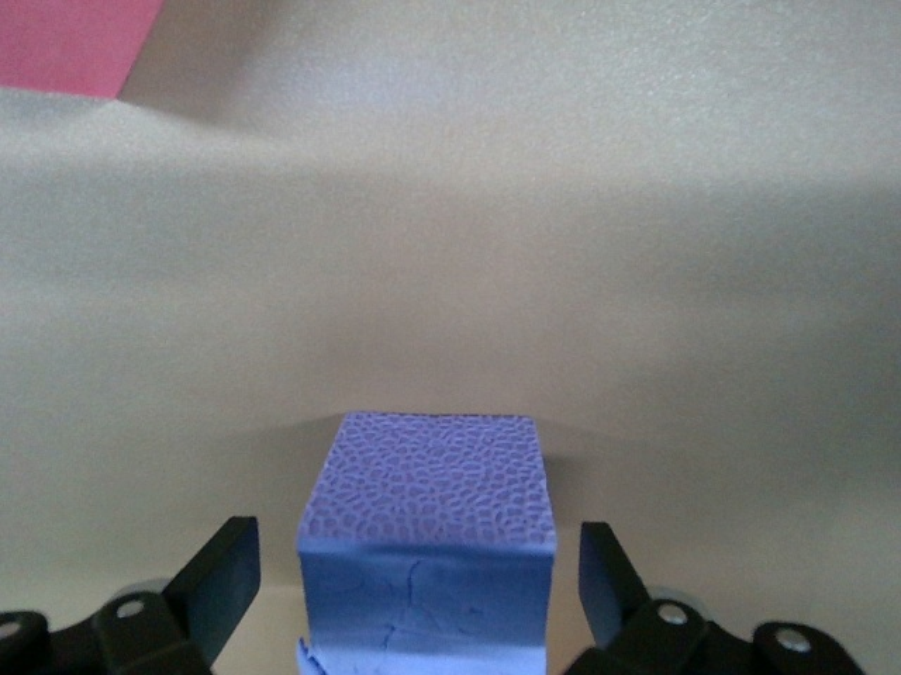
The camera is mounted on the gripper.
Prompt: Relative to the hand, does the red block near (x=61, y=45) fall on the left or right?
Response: Looks like left.

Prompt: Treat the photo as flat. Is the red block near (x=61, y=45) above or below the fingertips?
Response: The red block near (x=61, y=45) appears above the fingertips in the photo.

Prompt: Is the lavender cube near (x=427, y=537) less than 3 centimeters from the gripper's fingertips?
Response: No.

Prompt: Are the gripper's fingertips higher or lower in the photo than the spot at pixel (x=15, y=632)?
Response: The gripper's fingertips are higher in the photo.

